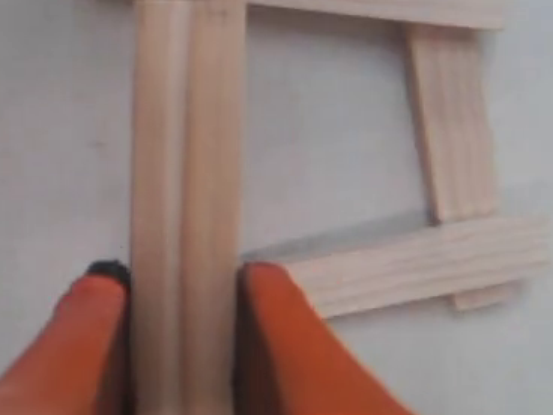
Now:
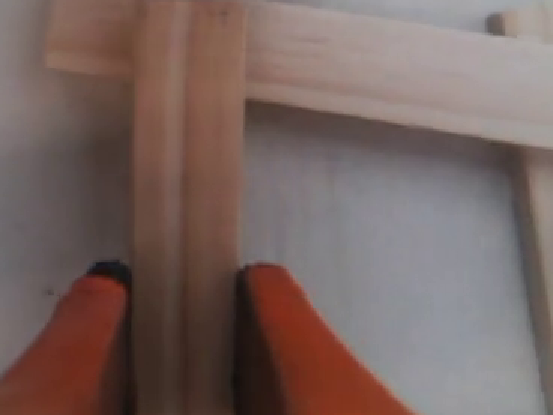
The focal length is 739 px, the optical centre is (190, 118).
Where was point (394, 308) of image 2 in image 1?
[334, 142]
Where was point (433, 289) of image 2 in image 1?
[360, 127]
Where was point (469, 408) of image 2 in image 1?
[387, 205]
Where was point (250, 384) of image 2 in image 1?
on the gripper
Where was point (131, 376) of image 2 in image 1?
on the gripper
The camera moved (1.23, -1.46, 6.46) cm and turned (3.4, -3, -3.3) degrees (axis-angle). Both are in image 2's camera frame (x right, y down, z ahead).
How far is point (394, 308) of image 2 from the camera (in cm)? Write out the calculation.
In image 1: (334, 142)
Lens distortion: small
Without the rotation = (334, 142) rotated by (-3.4, 3, 3.3) degrees = (372, 196)
Parallax in y = 196 − 308 = -112 px
Pixels from centre = 196 − 118 = 78 px
Depth = (focal length × move down − pixels from centre × move ahead) / parallax = (739 × (-1.46) − 78 × 6.46) / (-112) = (-1078.94 − 503.88) / (-112) = -1582.82 / (-112) = 14.1 cm
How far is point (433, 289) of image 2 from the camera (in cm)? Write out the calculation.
In image 1: (360, 127)
Lens distortion: small
Without the rotation = (360, 127) rotated by (-3.4, 3, 3.3) degrees = (400, 182)
Parallax in y = 182 − 289 = -107 px
Pixels from centre = 182 − 118 = 64 px
Depth = (focal length × move down − pixels from centre × move ahead) / parallax = (739 × (-1.46) − 64 × 6.46) / (-107) = (-1078.94 − 413.44) / (-107) = -1492.38 / (-107) = 13.9 cm
